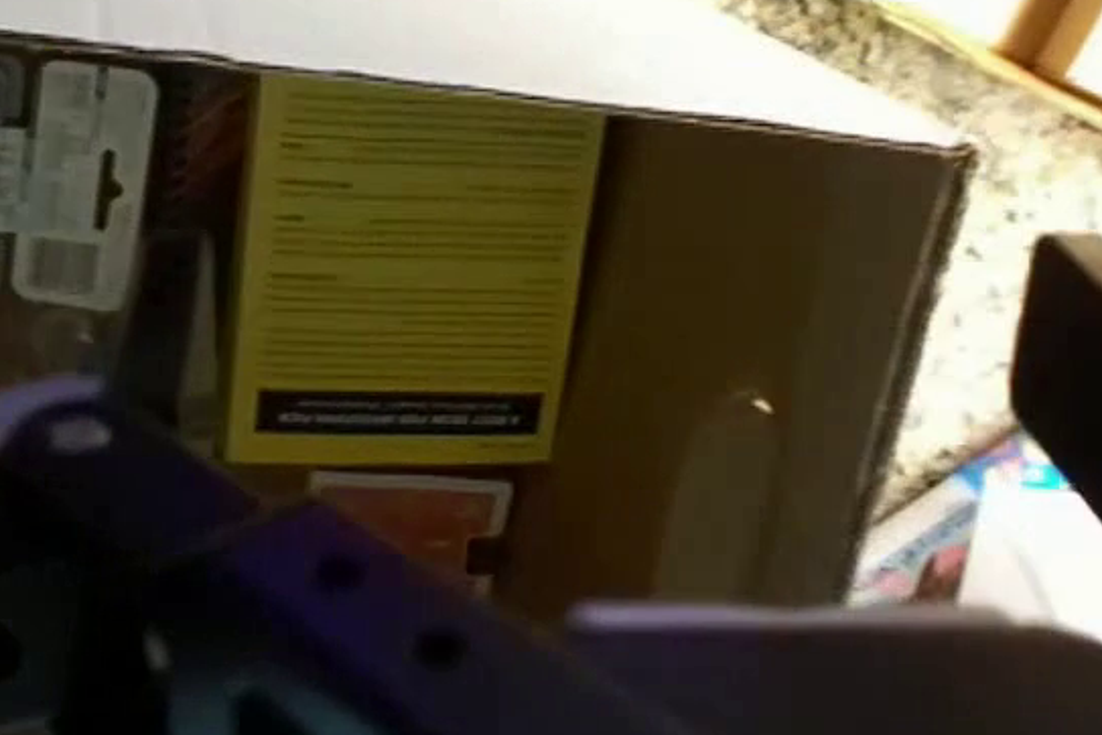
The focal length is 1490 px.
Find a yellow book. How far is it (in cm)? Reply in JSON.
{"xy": [412, 232], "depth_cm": 56.7}
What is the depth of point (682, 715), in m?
0.09
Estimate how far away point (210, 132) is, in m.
0.57
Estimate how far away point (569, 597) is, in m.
0.58
